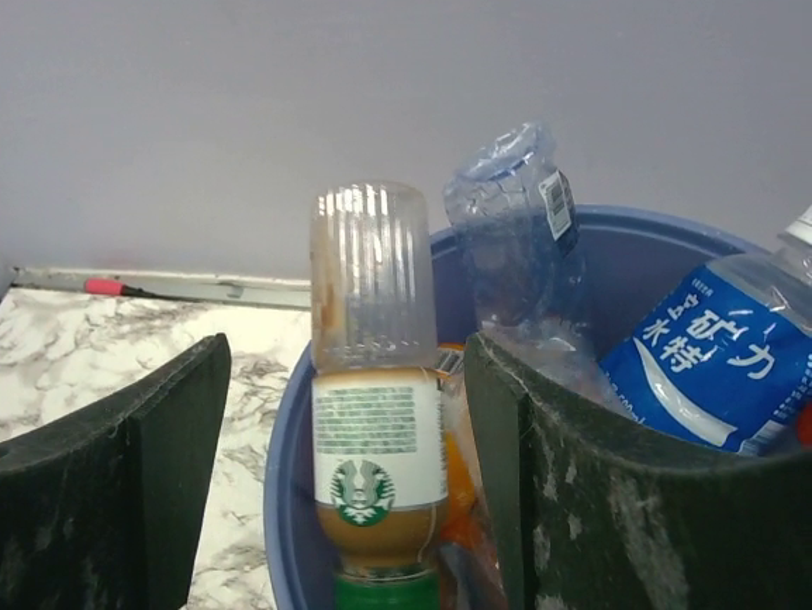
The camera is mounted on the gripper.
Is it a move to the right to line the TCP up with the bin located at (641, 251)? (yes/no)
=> Yes.
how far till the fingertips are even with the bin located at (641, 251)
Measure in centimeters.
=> 9.8
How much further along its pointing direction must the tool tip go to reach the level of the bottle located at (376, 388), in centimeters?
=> 2.1
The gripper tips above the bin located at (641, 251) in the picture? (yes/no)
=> No.
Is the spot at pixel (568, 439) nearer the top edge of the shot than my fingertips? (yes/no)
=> No.
